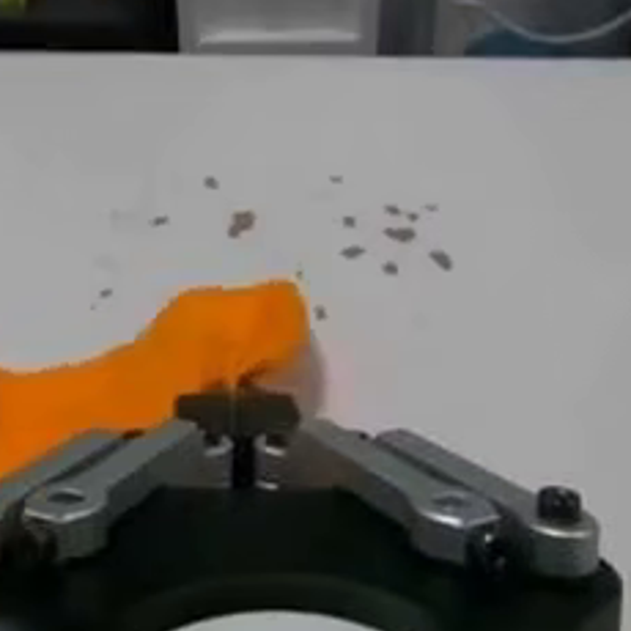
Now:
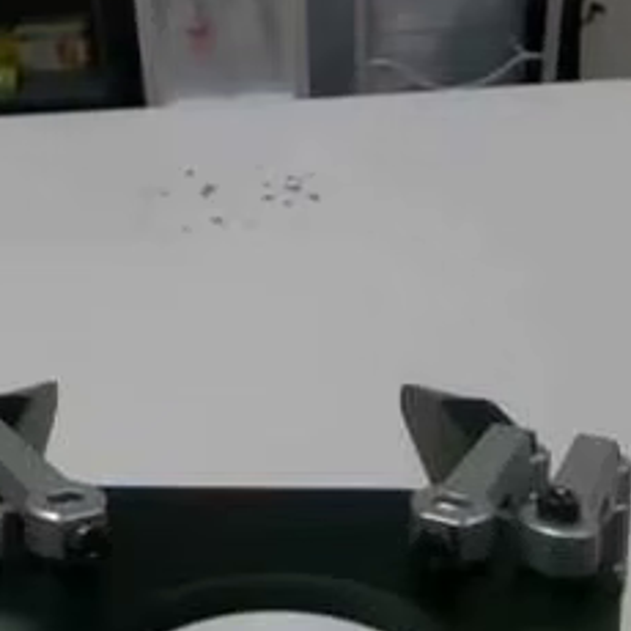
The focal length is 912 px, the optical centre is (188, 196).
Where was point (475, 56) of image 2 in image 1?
[583, 1]
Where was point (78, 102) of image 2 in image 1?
[98, 39]
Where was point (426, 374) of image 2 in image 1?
out of view
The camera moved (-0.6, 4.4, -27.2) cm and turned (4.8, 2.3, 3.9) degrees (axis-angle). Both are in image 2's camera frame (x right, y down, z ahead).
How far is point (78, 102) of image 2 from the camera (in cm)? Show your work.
Match in image 1: (98, 39)
Lens distortion: small
Corrected for the turn = (98, 39) rotated by (-4.8, -2.3, -3.9) degrees = (54, 124)
Parallax in x = 54 - 78 = -24 px
Pixels from centre = 54 - 188 = -134 px
Depth = (focal length * move right - pixels from centre * move ahead) / parallax = (912 * (-0.6) - (-134) * (-27.2)) / (-24) = (-547.2 - 3644.8) / (-24) = -4192 / (-24) = 174.7 cm
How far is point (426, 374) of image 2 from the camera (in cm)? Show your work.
Match in image 1: out of view, so can't triangulate
Depth by eye ~ 41.3 cm
